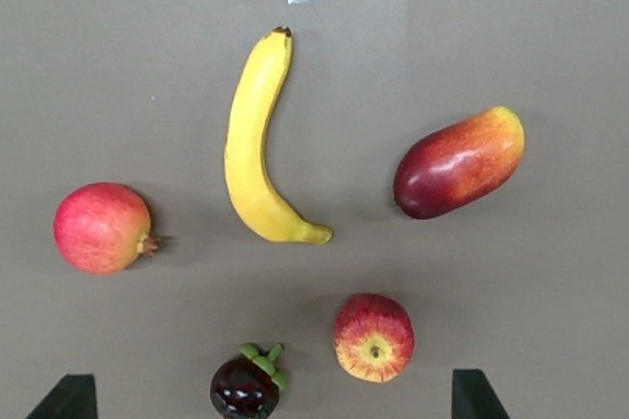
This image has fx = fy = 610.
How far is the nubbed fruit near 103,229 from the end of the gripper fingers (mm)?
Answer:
approx. 359 mm
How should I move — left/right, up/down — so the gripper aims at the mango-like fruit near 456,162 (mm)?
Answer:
121 mm right / 31 mm up
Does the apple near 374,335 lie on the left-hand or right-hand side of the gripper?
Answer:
right
